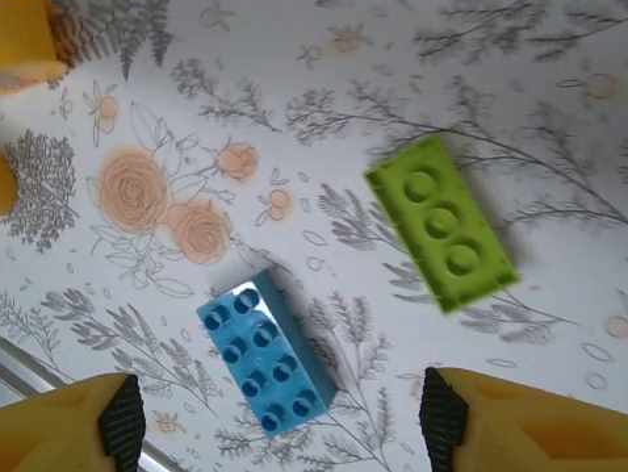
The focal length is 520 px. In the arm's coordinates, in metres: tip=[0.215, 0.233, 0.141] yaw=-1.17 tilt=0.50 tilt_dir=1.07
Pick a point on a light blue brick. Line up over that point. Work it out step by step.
Light blue brick: at (266, 351)
Where the gripper would land: (377, 268)
Offset right in the picture: about -0.045 m
Offset up in the picture: about -0.034 m
Picture right, in the arm's axes = (cos(yaw), sin(yaw)) = (cos(-1.17), sin(-1.17)) = (0.390, -0.921)
Picture up, in the arm's axes = (-sin(yaw), cos(yaw)) = (0.921, 0.390)
Move = offset right * picture right + offset up * picture up = -0.045 * (0.390, -0.921) + (-0.034) * (0.921, 0.390) = (-0.049, 0.028) m
New position = tip + move = (0.215, 0.233) + (-0.049, 0.028) = (0.166, 0.261) m
Length of the move = sqrt((-0.049)^2 + 0.028^2) = 0.056 m
Lined up before the move (within 0.02 m)? 0.056 >= 0.02, so no
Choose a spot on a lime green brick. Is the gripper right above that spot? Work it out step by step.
Lime green brick: at (440, 222)
Where the gripper would land: (377, 268)
Offset right in the picture: about 0.025 m
Offset up in the picture: about 0.021 m
Picture right, in the arm's axes = (cos(yaw), sin(yaw)) = (cos(-1.17), sin(-1.17)) = (0.390, -0.921)
Picture up, in the arm's axes = (-sin(yaw), cos(yaw)) = (0.921, 0.390)
Move = offset right * picture right + offset up * picture up = 0.025 * (0.390, -0.921) + 0.021 * (0.921, 0.390) = (0.029, -0.015) m
New position = tip + move = (0.215, 0.233) + (0.029, -0.015) = (0.244, 0.218) m
Length of the move = sqrt(0.029^2 + (-0.015)^2) = 0.033 m
Lined up (within 0.02 m)? 0.033 >= 0.02, so no
